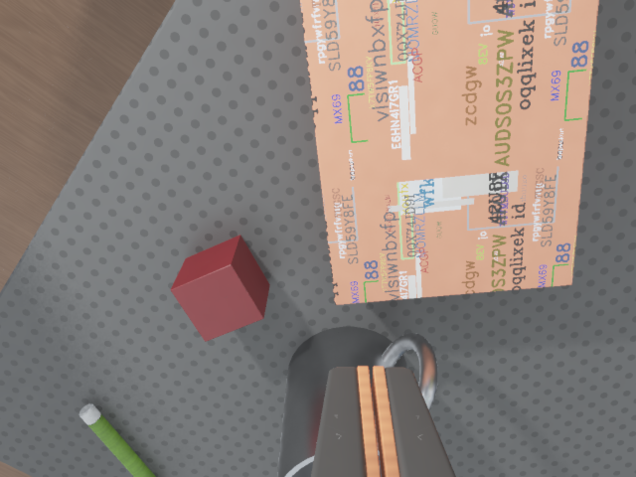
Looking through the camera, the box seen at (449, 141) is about 28.1cm away.
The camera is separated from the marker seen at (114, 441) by 42.1cm.
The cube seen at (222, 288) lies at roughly 32.7cm from the camera.
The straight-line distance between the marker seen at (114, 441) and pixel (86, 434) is 2.7cm.
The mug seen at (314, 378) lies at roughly 34.7cm from the camera.
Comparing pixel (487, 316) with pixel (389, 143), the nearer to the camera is pixel (389, 143).
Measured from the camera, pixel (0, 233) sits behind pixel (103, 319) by 75.3cm.
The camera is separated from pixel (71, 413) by 42.3cm.
